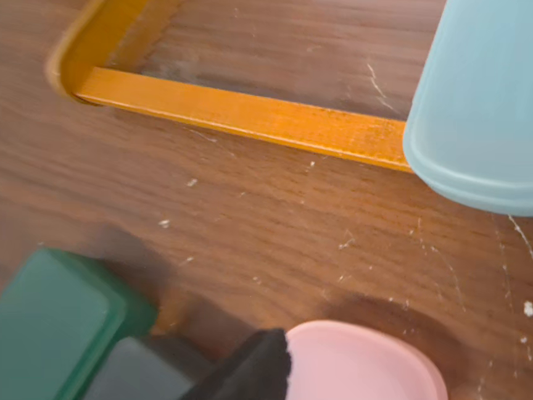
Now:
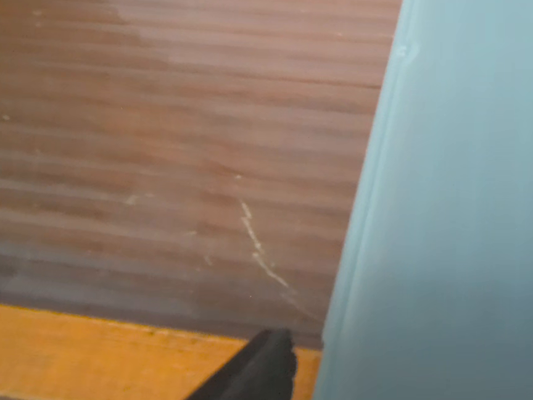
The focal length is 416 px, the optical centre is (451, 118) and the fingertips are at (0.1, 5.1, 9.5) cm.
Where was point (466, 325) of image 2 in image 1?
[490, 98]
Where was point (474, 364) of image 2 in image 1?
[492, 116]
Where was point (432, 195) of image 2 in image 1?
[478, 34]
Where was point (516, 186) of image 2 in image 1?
[532, 29]
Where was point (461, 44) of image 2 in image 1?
out of view
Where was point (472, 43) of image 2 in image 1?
out of view
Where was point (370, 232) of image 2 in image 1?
[440, 53]
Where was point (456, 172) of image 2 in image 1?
[494, 21]
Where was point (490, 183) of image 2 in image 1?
[515, 27]
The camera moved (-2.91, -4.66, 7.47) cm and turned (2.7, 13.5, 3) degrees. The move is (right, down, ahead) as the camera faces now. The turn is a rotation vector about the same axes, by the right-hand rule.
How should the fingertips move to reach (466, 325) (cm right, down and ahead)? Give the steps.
In image 1: (490, 98)
Lens distortion: small, but non-square pixels can throw off triangulation
Depth ≈ 9.5 cm
Right of the camera ≈ 0.3 cm
Down from the camera ≈ 4.4 cm
From the fingertips = (right, down, depth) - fingertips = (0.3, 4.4, 9.5) - (0.1, 5.1, 9.5) = (0.2, -0.7, 0.0) cm
Between the fingers? yes
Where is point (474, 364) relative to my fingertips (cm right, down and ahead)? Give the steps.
In image 1: (492, 116)
Lens distortion: small
With the camera's turn undone = (492, 116) rotated by (-2.7, -13.5, -3) degrees = (394, 136)
Disparity in y = 136 - 364 = -228 px
Pixels from centre = 136 - 118 = 18 px
Depth = (focal length × move down - pixels from centre × move ahead) / disparity = (416 × (-4.66) - 18 × 7.47) / (-228) = (-1938.56 - 134.46) / (-228) = -2073.02 / (-228) = 9.1 cm
Right of the camera ≈ 0.5 cm
Down from the camera ≈ 5.0 cm
From the fingertips = (right, down, depth) - fingertips = (0.5, 5.0, 9.1) - (0.1, 5.1, 9.5) = (0.4, -0.1, -0.4) cm
Between the fingers? yes
